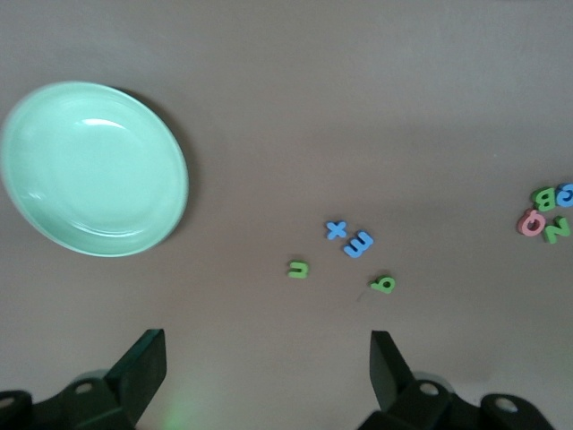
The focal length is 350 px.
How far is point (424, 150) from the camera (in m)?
0.432
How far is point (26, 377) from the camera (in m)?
0.508
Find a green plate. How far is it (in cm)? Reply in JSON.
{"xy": [94, 170], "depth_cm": 40.7}
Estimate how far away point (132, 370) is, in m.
0.119
